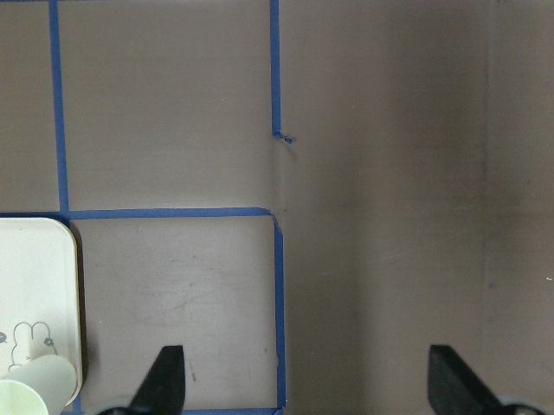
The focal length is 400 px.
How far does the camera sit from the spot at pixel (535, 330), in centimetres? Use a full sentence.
The range from the camera to the spot at pixel (535, 330) is 47.4 cm.
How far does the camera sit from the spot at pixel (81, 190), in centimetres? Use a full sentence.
The range from the camera to the spot at pixel (81, 190) is 45.2 cm.
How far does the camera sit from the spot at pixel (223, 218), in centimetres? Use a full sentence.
The range from the camera to the spot at pixel (223, 218) is 45.7 cm.
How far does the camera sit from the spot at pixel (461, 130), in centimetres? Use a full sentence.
The range from the camera to the spot at pixel (461, 130) is 45.4 cm.
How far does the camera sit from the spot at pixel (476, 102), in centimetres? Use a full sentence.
The range from the camera to the spot at pixel (476, 102) is 45.1 cm.
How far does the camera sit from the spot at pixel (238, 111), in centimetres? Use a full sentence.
The range from the camera to the spot at pixel (238, 111) is 44.8 cm.
